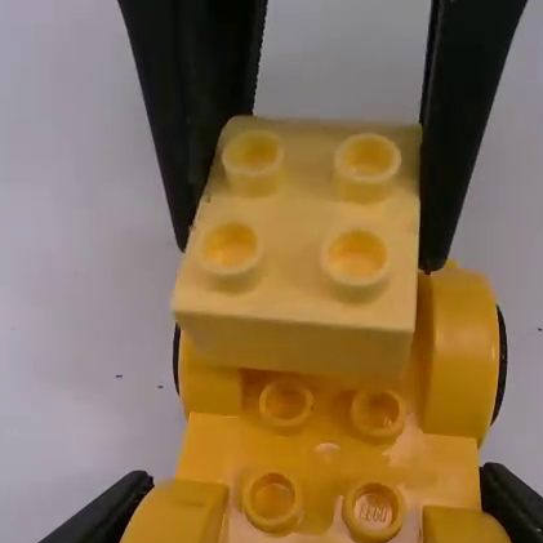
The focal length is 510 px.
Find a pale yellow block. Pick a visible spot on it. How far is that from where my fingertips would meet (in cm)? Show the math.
Where the fingertips would meet: at (312, 497), depth ≈ 9.5 cm
Pale yellow block: at (297, 277), depth ≈ 6.7 cm
Ahead = object depth - fingertip depth = 6.7 - 9.5 = -2.8 cm
Right of the fingertips ≈ -0.2 cm
Down from the fingertips ≈ -3.9 cm
Straight-line distance = √(ahead² + right² + down²) = √((-2.8)² + (-0.2)² + (-3.9)²) = 4.8 cm
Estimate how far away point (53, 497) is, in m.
0.11
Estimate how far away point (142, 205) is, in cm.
14.9
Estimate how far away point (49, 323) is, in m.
0.13
